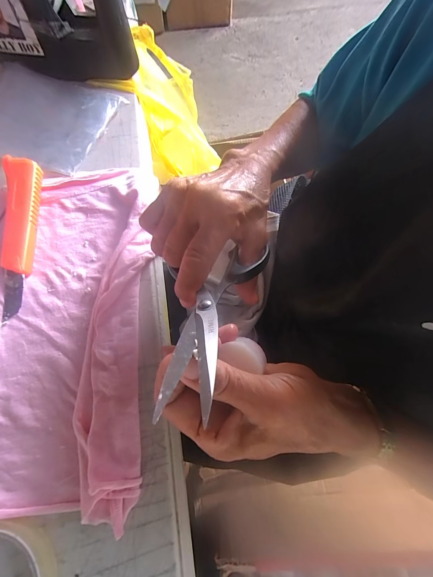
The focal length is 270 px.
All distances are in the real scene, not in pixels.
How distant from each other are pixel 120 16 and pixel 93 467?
0.464m

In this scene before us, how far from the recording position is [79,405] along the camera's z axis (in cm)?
20.5

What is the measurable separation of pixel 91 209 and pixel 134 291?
0.108 metres

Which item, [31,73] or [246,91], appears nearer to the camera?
[31,73]

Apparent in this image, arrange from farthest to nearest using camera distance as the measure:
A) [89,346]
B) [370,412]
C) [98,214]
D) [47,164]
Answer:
[47,164] → [98,214] → [89,346] → [370,412]

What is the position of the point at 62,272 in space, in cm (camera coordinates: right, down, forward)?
(-14.9, -1.4, 25.4)

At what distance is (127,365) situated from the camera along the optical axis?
218 mm

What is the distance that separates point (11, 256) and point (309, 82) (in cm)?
173.1

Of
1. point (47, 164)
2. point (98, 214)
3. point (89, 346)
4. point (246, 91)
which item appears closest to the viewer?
point (89, 346)

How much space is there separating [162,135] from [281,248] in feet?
0.805

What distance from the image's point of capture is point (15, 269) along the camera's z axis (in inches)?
9.55

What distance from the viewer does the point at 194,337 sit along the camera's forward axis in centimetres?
15.6

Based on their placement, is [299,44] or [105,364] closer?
[105,364]

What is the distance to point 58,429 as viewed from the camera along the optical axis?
7.95 inches

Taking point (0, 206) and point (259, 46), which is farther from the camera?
point (259, 46)

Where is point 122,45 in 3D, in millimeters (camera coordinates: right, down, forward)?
(-118, -303, 347)

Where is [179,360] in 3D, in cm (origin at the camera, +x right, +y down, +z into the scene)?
(-2.0, 3.9, 14.3)

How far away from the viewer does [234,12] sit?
1.582 meters

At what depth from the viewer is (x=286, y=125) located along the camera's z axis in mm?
286

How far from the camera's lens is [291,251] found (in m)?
0.279

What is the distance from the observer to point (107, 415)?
0.650 ft

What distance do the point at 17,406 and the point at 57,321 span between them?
2.90 inches

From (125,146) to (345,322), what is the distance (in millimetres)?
305
